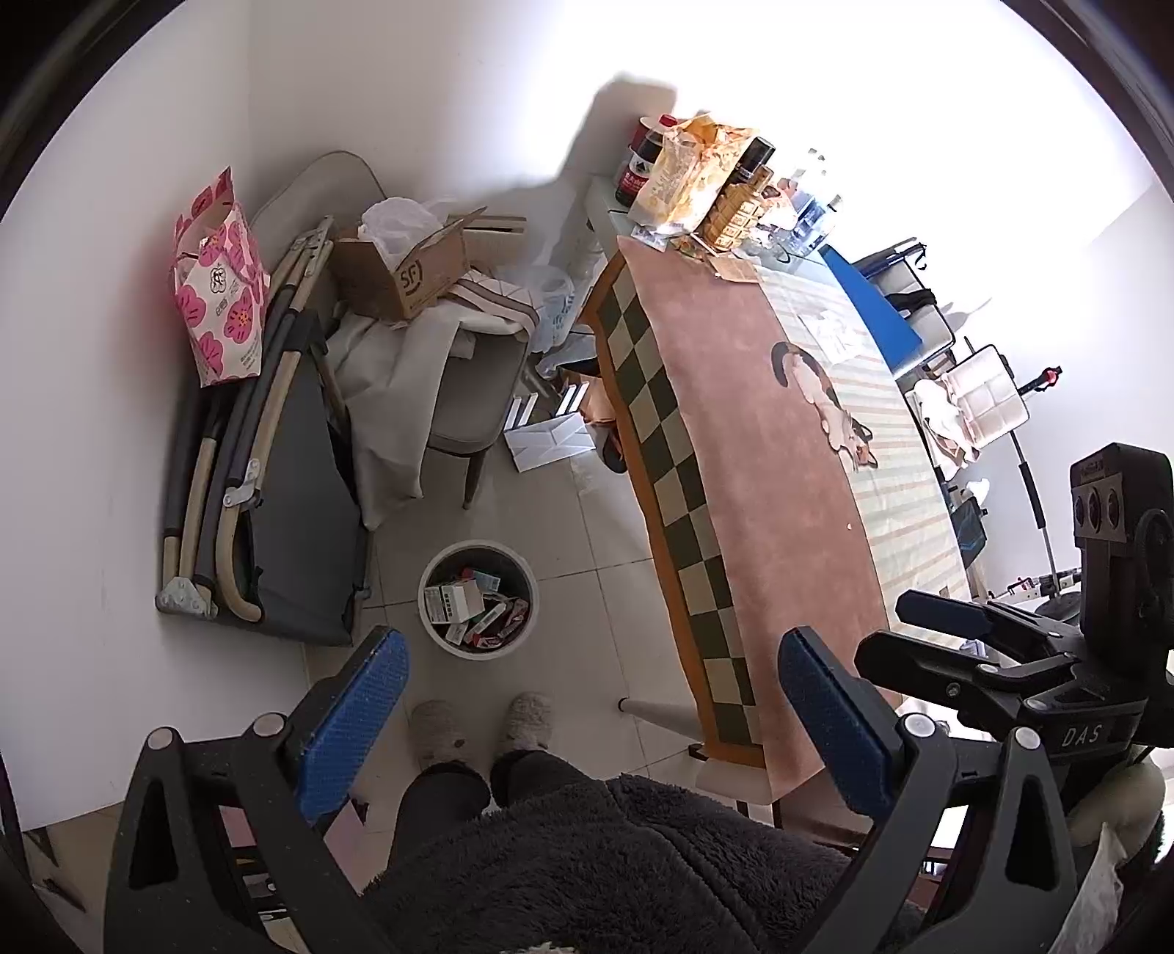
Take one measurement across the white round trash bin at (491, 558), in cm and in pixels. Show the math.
True size ≈ 24.6 cm
Edges: (417, 600), (538, 600)
Apparent size = 538 - 417 = 121 px
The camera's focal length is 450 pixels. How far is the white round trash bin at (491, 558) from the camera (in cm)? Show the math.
Depth = focal length * true size / apparent size = 450 * 24.6 / 121 = 91.5 cm
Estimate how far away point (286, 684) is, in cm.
68.6
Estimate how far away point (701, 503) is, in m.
0.622
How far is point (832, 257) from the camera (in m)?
1.138
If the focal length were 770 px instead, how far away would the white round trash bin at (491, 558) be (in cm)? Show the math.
Depth = focal length * true size / apparent size = 770 * 24.6 / 121 = 156.5 cm
